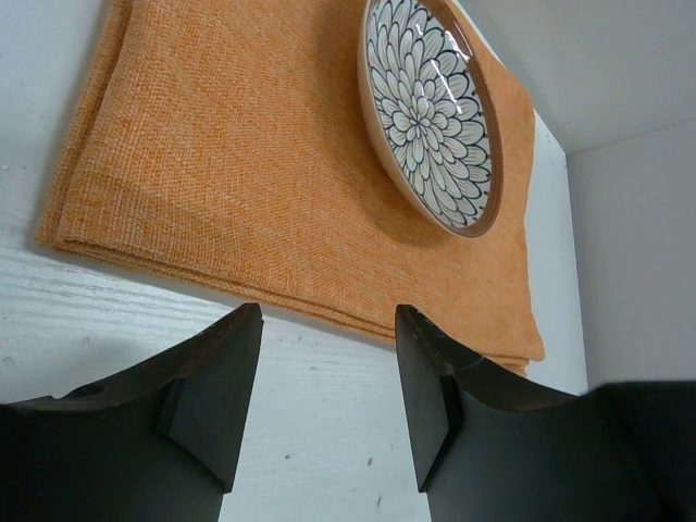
Hey, is the cloth at (249, 174) within 20 centimetres of your fingertips right now? (Y/N) Y
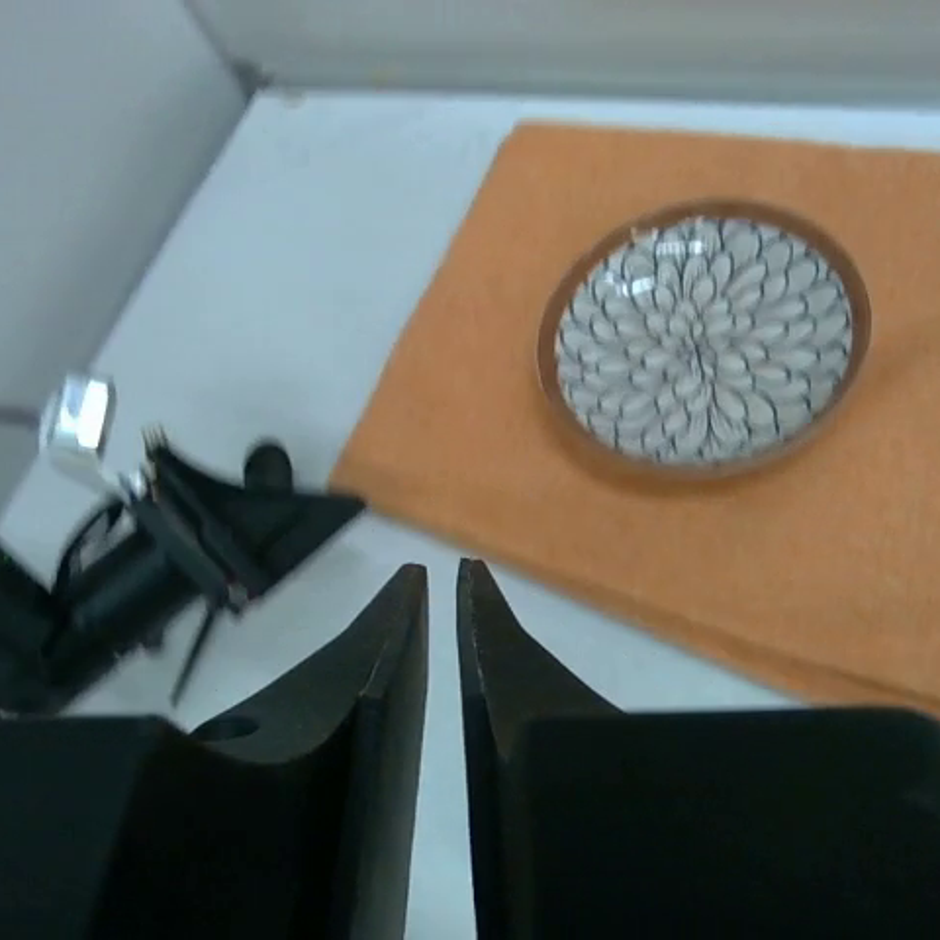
Hey, is the cloth at (937, 529) within 60 centimetres of your fingertips right now? (Y/N) Y
